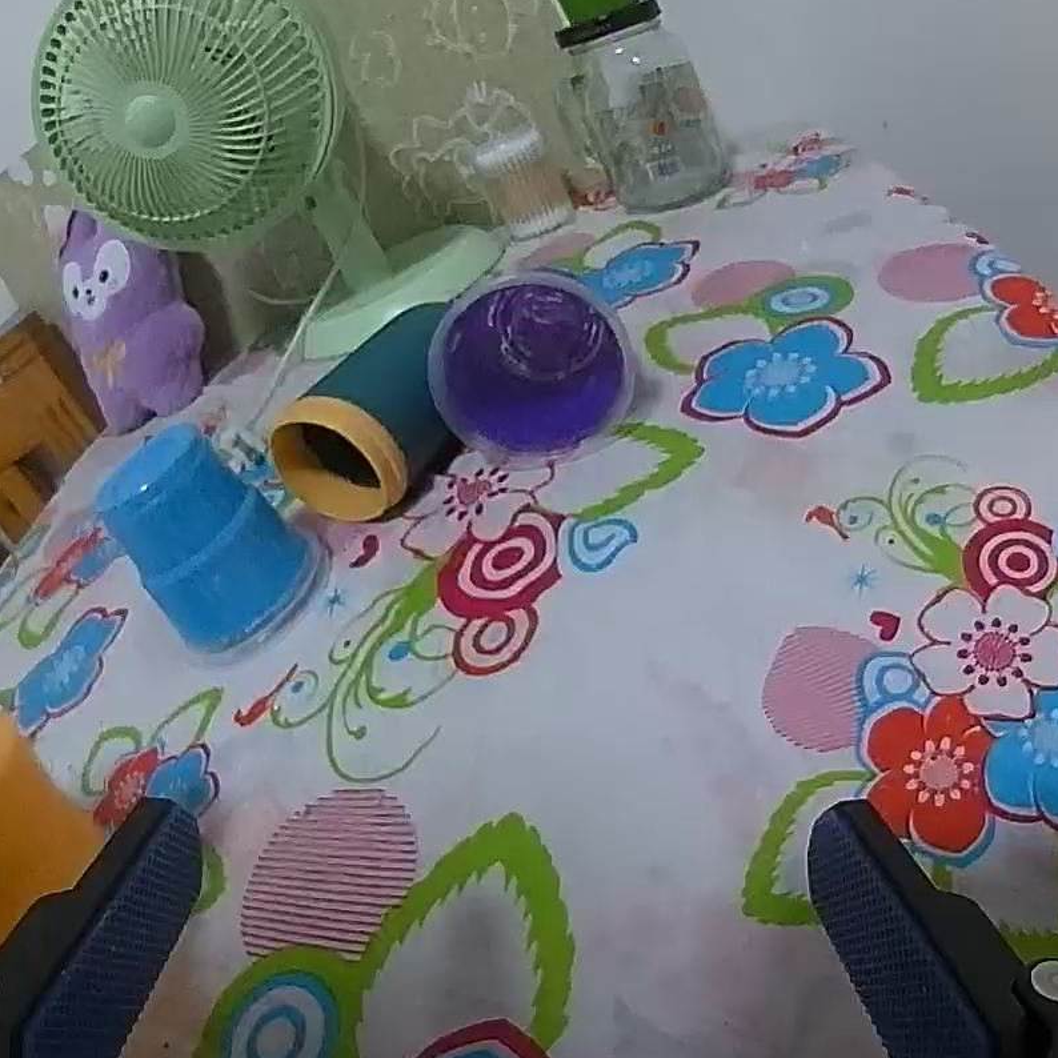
Q1. In a frame centered on the green fan with image x pointing right, is the x coordinate of the purple cup at (527, 360) positive or negative?
A1. positive

Q2. Which side of the green fan, left or right from the camera's view, is nearer to the purple cup at (527, 360) for a hand to reach in?
A2. right

